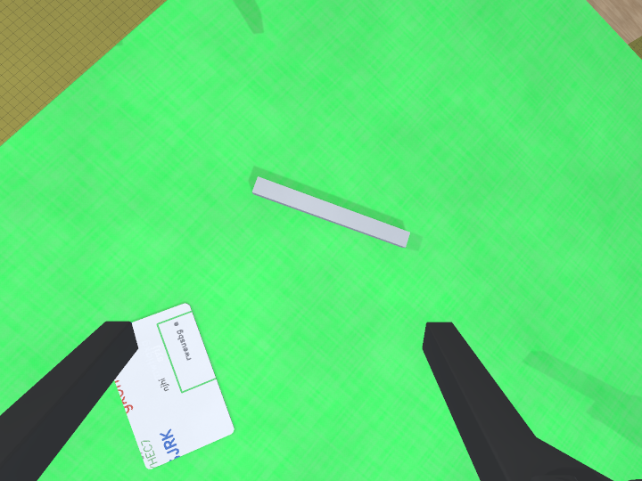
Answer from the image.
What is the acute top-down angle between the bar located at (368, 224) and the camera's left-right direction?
19 degrees.
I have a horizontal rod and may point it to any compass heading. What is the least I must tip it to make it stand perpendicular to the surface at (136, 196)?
90 degrees.
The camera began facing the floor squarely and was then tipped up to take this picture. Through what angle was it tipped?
9 degrees.
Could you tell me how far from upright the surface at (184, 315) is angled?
90 degrees.
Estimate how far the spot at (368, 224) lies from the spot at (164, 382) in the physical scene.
160 mm.
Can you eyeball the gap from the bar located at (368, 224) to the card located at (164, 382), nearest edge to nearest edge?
80 mm.
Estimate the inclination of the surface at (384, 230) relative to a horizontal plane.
0 degrees.
